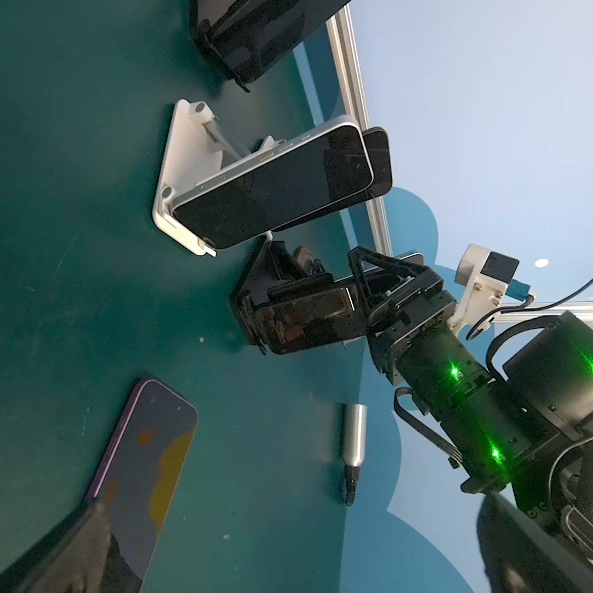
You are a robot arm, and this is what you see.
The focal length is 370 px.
(1) To look directly at the white folding stand at (197,140), should a person sharing the camera's viewpoint turn right or left?
A) left
B) right
Solution: A
(2) In image coordinates where y increases downward, which object has the bigger y value: the silver cylinder at (354,432) or the phone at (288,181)?
A) the silver cylinder
B) the phone
Solution: A
